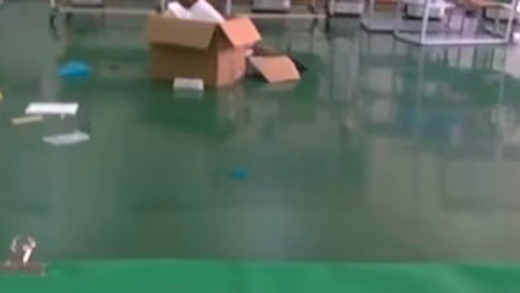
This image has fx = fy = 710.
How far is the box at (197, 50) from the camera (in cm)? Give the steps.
Actual size ≈ 61.0 cm
Endpoints: (149, 49), (246, 51)
Size in the image = √((246 − 149)² + (51 − 49)²) = 97 px
Distance = focal length × actual size ÷ size in the image = 710 × 61.0 ÷ 97 = 446.5 cm
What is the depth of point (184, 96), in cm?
455.0
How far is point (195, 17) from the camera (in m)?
4.304
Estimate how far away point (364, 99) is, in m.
4.688
